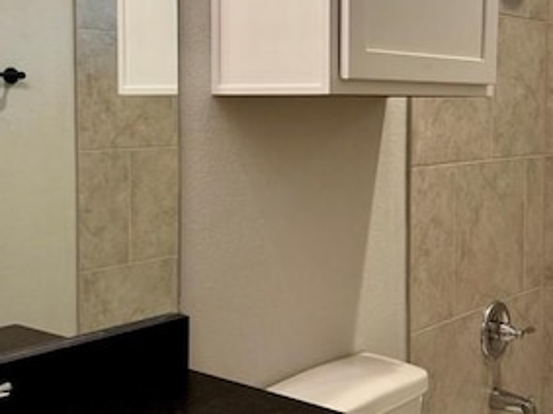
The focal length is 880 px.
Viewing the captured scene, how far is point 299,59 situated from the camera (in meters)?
1.48

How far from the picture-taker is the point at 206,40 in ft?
5.25

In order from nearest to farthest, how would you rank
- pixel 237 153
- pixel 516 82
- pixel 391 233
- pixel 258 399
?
pixel 258 399 < pixel 237 153 < pixel 391 233 < pixel 516 82

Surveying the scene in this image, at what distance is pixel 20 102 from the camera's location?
1327 millimetres

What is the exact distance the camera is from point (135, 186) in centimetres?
152

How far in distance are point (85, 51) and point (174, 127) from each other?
232 mm

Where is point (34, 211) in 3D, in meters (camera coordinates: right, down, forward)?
(-0.37, 0.01, 1.37)

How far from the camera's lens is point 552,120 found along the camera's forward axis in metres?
2.73

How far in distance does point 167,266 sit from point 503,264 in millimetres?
1316

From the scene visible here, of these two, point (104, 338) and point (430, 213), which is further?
point (430, 213)

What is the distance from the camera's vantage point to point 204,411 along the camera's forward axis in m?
1.38

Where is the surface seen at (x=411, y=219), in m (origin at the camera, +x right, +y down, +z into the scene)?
(0.34, 0.03, 2.19)

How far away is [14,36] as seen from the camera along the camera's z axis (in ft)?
4.29

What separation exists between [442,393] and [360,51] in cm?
123

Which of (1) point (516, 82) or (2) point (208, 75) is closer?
(2) point (208, 75)

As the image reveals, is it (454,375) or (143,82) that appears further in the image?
(454,375)

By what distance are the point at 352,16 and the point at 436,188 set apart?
925 mm

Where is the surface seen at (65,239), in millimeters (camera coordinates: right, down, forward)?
(-333, 49, 1430)

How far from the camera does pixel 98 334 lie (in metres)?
1.47

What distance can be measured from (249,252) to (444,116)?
31.3 inches

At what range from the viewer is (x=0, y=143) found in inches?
51.7

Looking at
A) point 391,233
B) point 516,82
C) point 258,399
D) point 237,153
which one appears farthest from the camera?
point 516,82

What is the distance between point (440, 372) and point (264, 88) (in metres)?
1.15
